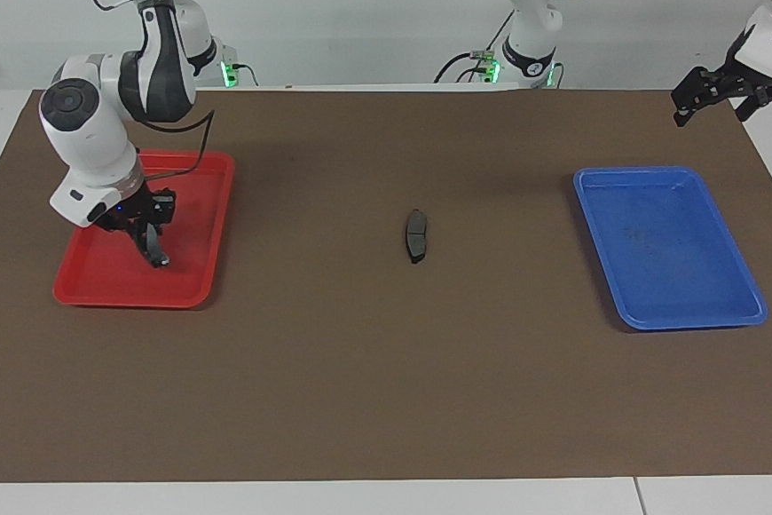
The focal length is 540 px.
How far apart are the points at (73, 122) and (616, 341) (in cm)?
87.6
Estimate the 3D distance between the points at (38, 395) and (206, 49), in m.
0.787
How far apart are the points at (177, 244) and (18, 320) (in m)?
0.279
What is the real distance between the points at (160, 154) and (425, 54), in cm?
114.3
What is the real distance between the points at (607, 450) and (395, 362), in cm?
33.7
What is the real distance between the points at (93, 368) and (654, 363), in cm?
90.5
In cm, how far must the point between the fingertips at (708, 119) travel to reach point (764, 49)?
20.8
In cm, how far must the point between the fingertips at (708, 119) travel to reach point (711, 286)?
35.7
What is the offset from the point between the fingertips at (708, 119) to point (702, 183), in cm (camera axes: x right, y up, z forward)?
18.1, -8.5, 30.5
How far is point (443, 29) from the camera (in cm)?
187.4
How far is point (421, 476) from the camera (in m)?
0.786
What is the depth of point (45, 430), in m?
0.812
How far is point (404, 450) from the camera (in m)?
0.806
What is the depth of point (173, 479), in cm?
77.8
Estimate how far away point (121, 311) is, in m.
0.918
